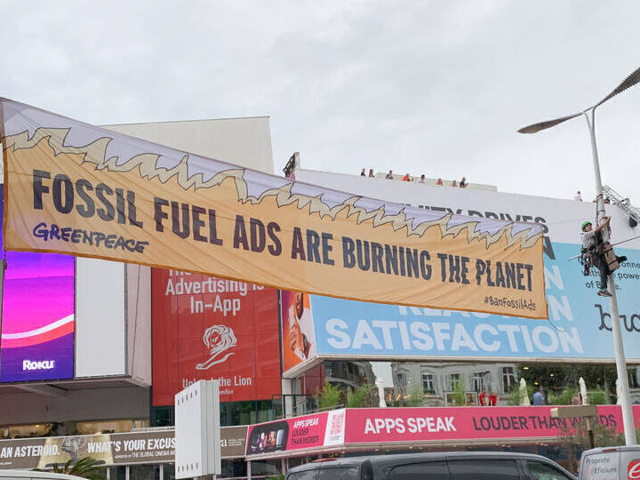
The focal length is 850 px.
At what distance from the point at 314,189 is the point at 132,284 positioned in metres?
33.5

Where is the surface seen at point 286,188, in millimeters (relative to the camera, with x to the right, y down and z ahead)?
(-532, -823, 13620)

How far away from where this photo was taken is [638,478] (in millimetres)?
12910

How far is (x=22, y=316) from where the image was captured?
147 ft

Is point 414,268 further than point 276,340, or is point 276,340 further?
point 276,340

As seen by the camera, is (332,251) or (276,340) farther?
(276,340)

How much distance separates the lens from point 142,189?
39.2 ft

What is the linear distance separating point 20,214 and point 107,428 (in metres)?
41.0

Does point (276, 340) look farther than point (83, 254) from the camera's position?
Yes

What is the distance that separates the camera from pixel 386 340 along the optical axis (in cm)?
3848

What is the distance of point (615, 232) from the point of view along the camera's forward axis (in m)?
49.0

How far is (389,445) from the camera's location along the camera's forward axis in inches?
1250

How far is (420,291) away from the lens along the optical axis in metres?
15.0

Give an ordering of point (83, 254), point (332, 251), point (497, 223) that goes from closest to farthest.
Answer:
point (83, 254) → point (332, 251) → point (497, 223)

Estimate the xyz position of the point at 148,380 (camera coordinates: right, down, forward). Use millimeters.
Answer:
(-9620, 7936, 48355)

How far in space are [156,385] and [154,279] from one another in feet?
20.4

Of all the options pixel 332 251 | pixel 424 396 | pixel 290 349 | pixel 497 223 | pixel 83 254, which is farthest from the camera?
pixel 290 349

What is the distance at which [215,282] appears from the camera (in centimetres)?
4902

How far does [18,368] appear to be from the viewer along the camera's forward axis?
43.5m

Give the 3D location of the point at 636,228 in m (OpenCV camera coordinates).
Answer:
(18.74, -0.66, 49.25)

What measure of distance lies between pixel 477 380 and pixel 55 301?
875 inches

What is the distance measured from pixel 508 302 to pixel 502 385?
82.2ft

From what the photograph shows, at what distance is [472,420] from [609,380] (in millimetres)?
12735
